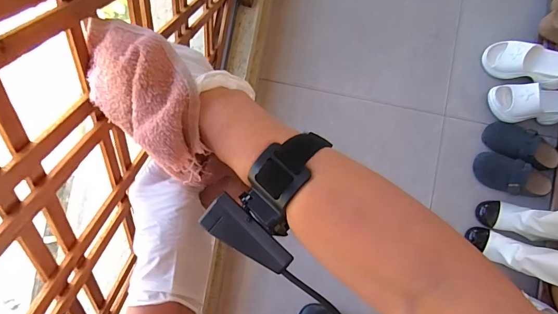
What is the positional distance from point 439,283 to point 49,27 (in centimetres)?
28.7

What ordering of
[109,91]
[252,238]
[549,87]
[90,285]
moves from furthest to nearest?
[549,87] > [90,285] > [109,91] > [252,238]

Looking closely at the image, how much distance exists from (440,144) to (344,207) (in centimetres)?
94.8

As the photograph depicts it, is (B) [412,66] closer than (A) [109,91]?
No

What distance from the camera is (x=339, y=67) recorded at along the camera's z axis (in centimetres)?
103.7

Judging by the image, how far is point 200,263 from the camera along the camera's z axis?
0.279 metres

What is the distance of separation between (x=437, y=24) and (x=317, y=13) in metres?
0.371

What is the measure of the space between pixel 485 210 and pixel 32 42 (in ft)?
3.651

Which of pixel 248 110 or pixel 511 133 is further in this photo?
pixel 511 133

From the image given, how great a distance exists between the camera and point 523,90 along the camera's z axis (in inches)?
36.84

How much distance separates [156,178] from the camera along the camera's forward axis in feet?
0.946

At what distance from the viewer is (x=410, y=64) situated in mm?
1025

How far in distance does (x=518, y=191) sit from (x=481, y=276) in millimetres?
982

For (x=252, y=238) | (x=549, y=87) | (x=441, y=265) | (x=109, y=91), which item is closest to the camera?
(x=441, y=265)

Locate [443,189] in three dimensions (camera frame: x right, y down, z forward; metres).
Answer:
(0.536, 0.105, 1.038)

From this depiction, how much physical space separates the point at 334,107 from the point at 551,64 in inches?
24.62

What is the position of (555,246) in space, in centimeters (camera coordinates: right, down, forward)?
(82.1, 26.4, 90.8)

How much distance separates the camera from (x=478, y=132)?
1.003 metres

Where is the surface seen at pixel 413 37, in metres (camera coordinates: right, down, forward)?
(0.415, -0.365, 1.021)

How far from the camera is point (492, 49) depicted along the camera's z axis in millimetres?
998

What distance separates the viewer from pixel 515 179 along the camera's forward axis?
941 mm

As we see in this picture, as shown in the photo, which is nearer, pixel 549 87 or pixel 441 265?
pixel 441 265

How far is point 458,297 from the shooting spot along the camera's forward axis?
0.163 metres
